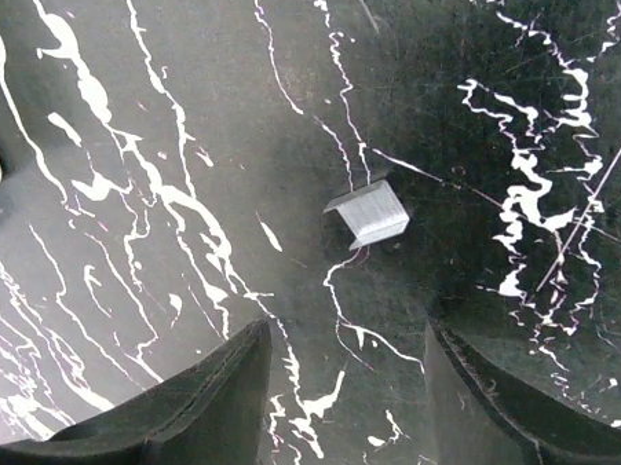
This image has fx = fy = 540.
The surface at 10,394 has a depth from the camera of 32.9 cm.
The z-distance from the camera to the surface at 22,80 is 16.2 cm.
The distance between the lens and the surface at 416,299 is 14.8 cm.
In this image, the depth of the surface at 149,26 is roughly 13.3 cm.
